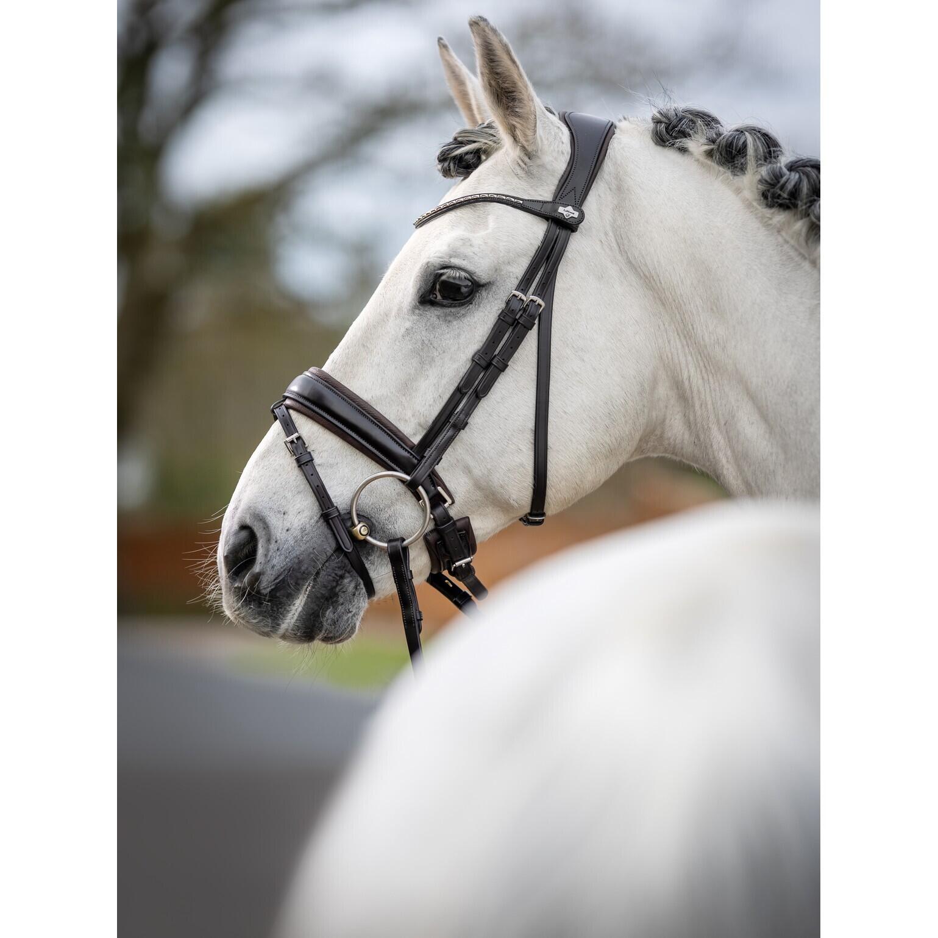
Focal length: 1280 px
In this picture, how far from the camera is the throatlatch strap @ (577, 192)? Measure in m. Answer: 1.28 m
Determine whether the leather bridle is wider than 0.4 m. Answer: nope
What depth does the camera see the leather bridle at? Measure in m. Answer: 1.25 m
